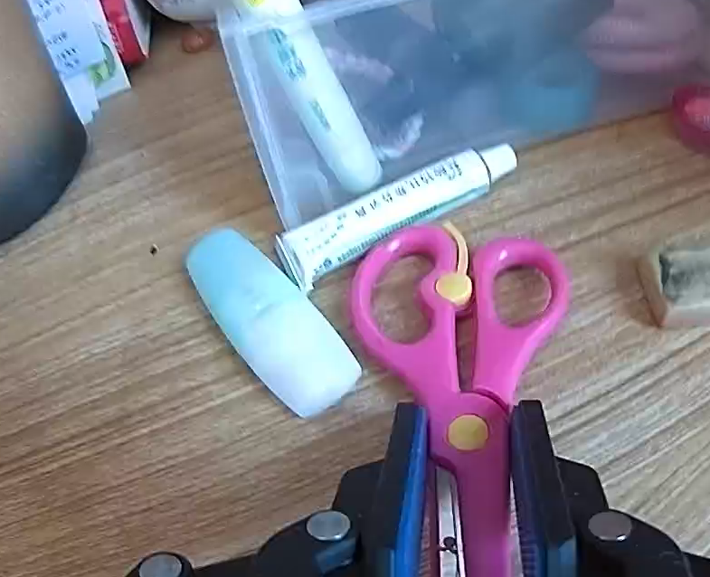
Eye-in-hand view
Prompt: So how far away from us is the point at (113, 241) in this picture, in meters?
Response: Around 0.204 m.

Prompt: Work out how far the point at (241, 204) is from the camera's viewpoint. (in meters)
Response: Maybe 0.202 m.

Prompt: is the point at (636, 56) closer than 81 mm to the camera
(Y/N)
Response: N

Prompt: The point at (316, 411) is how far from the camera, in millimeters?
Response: Around 141 mm.

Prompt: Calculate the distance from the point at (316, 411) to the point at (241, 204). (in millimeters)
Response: 92 mm

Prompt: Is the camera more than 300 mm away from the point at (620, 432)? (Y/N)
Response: N

